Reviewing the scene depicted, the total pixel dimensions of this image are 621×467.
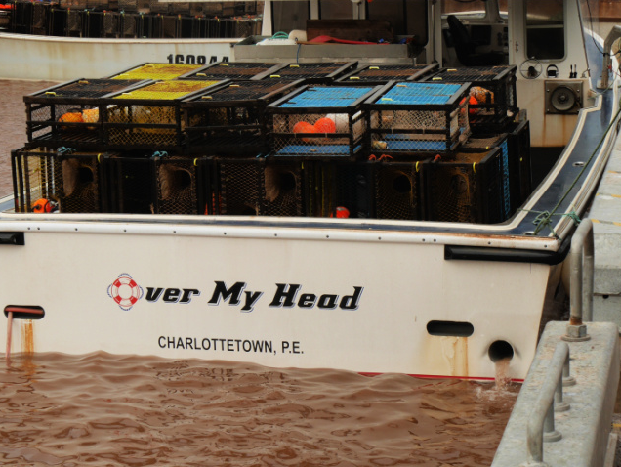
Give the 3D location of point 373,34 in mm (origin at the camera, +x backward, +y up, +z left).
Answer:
(-9706, 1740, -551)

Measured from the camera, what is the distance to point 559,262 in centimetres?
613

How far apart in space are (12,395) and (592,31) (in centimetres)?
683

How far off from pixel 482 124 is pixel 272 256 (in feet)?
6.38

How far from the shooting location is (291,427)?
21.0 ft

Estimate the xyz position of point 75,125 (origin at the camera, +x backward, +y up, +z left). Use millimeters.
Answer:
(-7278, 701, 1522)

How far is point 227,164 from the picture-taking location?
6.77m

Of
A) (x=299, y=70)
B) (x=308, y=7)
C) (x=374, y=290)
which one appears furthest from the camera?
(x=308, y=7)

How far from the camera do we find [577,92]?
924cm

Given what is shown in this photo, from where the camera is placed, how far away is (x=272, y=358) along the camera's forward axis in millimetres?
6619

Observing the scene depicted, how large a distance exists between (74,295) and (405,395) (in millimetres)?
2072

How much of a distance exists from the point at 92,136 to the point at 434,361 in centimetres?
274

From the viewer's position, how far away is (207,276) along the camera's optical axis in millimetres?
6522

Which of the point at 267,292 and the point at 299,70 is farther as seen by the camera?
the point at 299,70

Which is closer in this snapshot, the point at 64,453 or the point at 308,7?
the point at 64,453

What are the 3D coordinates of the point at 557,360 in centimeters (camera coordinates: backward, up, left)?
(-360, -41, -80)

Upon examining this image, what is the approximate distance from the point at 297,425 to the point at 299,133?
5.67 feet

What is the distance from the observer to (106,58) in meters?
22.6

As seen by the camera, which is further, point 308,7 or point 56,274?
point 308,7

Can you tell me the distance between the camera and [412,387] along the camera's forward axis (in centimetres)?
649

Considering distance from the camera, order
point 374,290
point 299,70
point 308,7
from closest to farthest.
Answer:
point 374,290
point 299,70
point 308,7

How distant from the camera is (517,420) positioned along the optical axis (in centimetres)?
385

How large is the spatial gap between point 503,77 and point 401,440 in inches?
108
